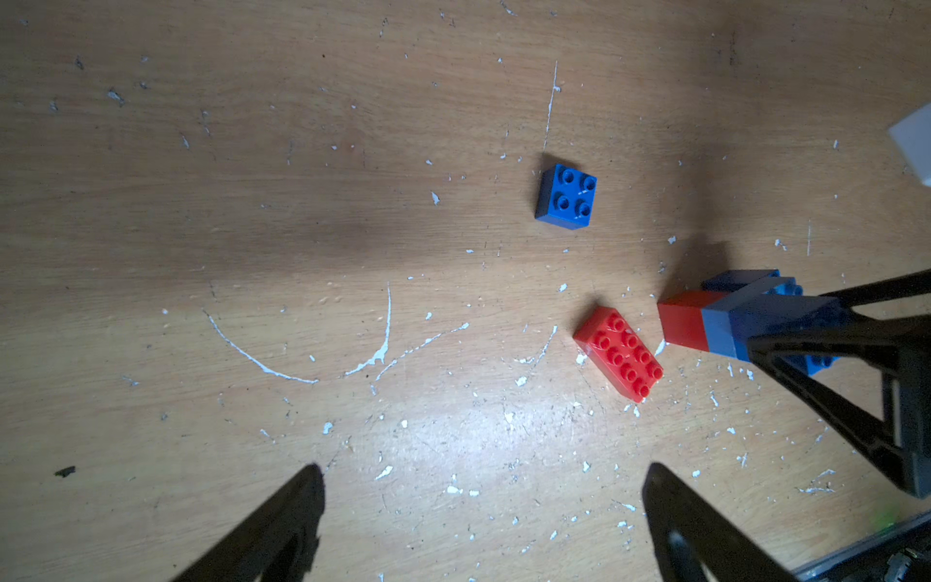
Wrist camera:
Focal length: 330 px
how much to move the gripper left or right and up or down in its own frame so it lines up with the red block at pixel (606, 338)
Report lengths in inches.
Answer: 3.8 right, 1.7 down
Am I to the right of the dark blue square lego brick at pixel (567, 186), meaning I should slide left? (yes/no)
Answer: no
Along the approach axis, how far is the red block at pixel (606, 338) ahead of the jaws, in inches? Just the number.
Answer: 5.1
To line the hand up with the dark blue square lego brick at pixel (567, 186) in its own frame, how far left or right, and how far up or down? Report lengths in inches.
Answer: 2.5 right, 1.9 up
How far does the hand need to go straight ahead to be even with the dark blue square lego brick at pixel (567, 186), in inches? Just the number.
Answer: 6.4
